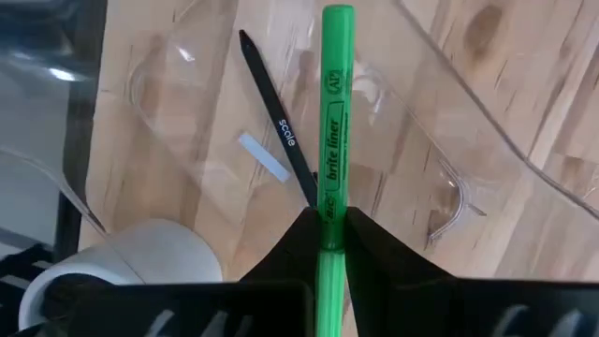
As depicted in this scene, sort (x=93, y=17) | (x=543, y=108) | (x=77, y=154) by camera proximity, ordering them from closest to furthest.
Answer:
(x=543, y=108) → (x=93, y=17) → (x=77, y=154)

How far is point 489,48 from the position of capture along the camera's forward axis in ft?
0.617

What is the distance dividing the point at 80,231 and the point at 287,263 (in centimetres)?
26.3

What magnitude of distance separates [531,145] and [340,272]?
0.562 feet

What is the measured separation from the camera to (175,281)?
0.653 feet

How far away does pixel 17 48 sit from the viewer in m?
0.228

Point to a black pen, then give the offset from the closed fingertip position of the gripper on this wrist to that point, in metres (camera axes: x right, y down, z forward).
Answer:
[280, 131], offset (-0.027, -0.044, 0.102)

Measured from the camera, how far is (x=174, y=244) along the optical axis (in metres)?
0.215

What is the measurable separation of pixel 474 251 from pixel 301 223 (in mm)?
175

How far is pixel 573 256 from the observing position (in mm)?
203

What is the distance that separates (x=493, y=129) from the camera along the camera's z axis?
19.6cm

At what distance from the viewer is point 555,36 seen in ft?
0.597

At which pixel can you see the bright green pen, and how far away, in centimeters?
[332,111], 9.1 centimeters

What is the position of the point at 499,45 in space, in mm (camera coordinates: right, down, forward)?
(121, -77, 187)

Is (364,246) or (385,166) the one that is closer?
(364,246)

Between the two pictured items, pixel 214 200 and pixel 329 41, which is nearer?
pixel 329 41

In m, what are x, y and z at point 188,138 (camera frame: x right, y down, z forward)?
(-0.086, -0.023, 0.224)

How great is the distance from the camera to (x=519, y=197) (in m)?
0.201

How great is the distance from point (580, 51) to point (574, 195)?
8.9cm
